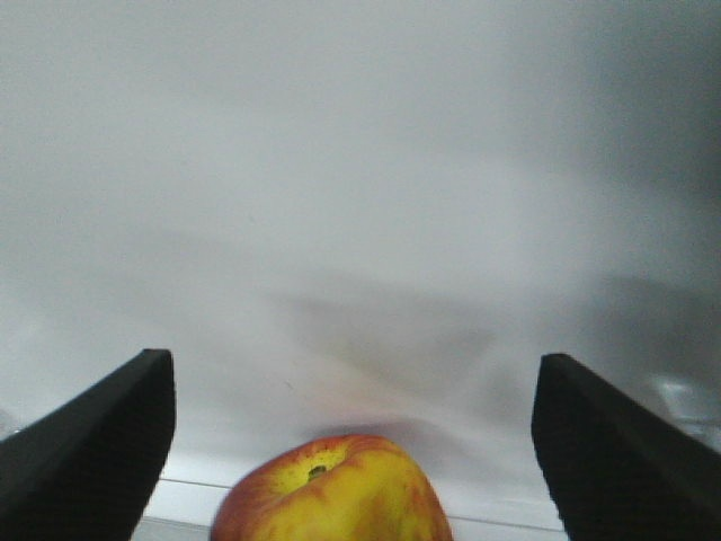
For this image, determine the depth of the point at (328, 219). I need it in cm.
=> 14.6 cm
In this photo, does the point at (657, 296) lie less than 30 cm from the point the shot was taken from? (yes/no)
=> yes
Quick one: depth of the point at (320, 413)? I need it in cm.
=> 21.2 cm
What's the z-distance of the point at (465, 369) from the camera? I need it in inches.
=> 7.1 in
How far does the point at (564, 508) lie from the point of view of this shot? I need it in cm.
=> 10.6 cm
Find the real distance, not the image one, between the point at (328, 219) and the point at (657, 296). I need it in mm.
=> 85 mm
